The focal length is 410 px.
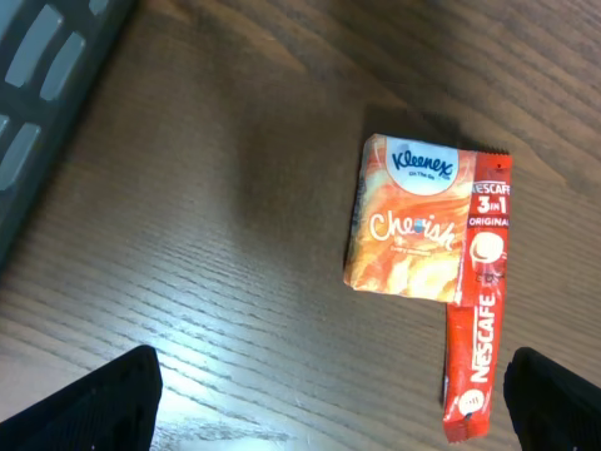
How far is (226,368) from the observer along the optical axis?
0.699 feet

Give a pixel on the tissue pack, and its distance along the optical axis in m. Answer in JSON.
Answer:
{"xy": [412, 232], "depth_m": 0.186}

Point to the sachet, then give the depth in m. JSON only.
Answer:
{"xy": [481, 301], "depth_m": 0.211}

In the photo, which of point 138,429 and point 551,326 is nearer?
point 138,429

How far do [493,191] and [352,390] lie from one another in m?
0.131

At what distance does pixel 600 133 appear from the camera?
22.3cm

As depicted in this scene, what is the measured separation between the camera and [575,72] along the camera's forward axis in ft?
0.723

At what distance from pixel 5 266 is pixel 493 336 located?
0.247 meters

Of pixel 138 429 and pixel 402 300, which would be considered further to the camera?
pixel 402 300

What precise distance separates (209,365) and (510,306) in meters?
0.168

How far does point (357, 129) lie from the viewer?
21.3cm

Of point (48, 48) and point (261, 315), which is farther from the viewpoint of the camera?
point (261, 315)

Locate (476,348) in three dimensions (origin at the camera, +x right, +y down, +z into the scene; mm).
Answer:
(94, 66, 210)

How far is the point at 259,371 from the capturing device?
0.704 feet

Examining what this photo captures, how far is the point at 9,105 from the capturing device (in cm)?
13.3

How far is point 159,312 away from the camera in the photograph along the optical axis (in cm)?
21.0

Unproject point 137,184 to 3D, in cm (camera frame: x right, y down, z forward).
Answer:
(-8.0, -2.0, 20.6)

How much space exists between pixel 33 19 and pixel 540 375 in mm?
161

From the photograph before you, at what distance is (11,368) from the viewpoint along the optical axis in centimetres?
20.5

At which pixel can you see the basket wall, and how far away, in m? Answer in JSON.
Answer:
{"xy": [1, 102], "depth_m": 0.129}
